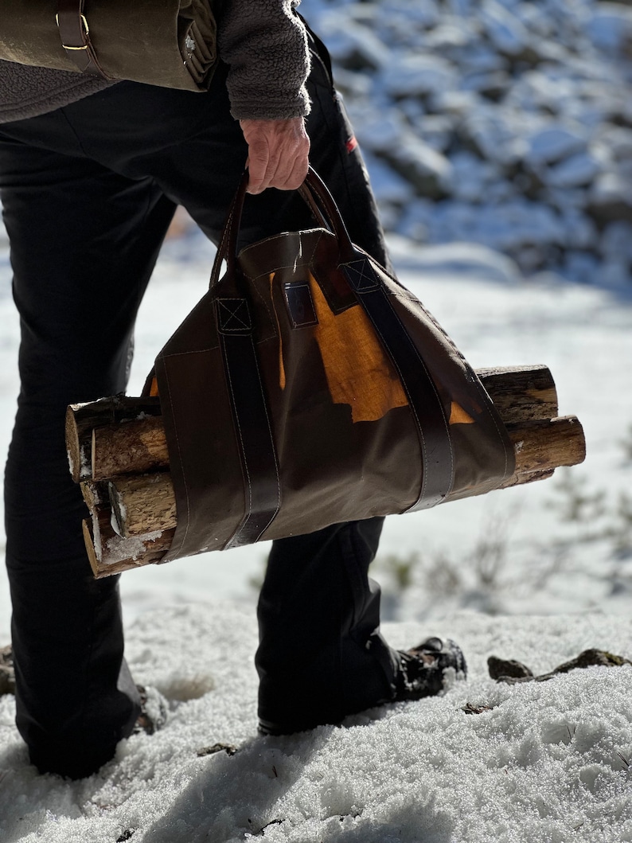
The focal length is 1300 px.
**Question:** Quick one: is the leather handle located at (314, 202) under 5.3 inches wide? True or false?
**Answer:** true

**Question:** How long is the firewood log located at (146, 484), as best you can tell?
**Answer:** 15.4 inches

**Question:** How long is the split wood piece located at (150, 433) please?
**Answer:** 15.3 inches

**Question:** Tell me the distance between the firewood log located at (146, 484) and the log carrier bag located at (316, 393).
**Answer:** 6.1 inches

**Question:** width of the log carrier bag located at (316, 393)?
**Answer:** 11.6 inches

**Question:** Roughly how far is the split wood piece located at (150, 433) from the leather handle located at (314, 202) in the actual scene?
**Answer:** 9.9 inches

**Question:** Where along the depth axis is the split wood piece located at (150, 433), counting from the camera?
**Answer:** 40.5 inches

